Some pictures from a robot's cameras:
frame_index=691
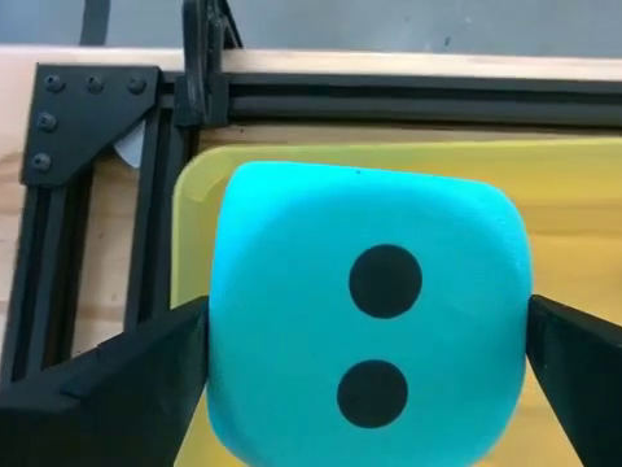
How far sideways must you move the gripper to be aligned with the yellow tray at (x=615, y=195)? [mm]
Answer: 126 right
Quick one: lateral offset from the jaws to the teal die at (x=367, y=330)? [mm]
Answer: 2 left
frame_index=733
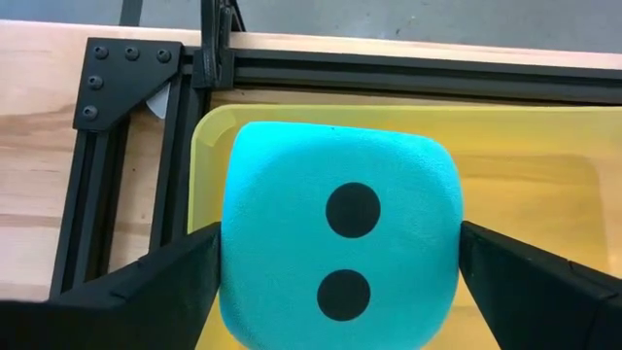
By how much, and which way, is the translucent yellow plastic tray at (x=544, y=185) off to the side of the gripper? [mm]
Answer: 142 right
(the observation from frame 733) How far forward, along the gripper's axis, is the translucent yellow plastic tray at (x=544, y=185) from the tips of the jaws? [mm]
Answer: 95
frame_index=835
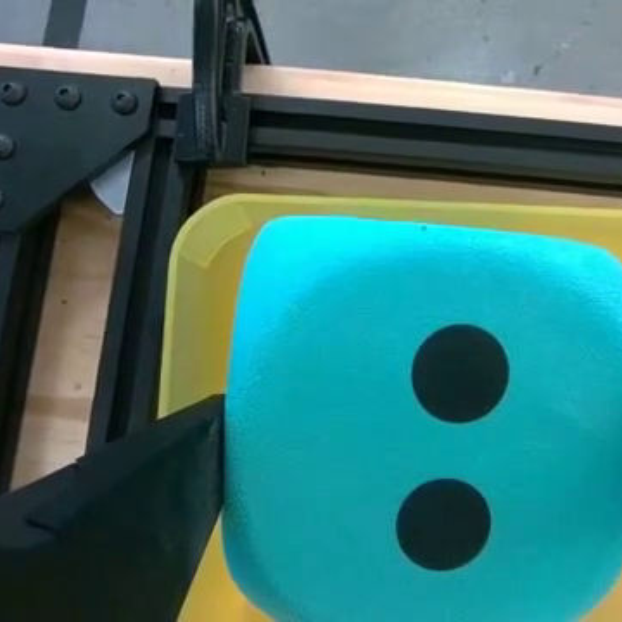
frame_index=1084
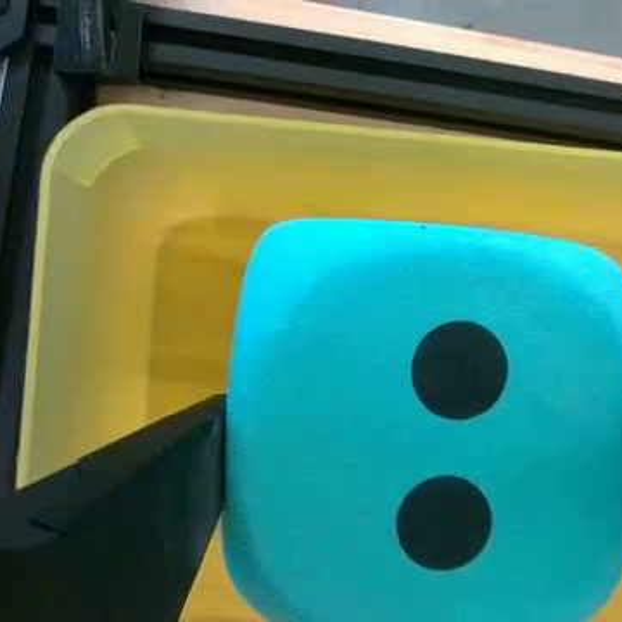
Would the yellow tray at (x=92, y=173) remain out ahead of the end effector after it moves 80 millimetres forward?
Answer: No
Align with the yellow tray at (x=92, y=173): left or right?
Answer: left
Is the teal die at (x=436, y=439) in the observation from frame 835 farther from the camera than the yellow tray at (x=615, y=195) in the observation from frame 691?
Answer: No
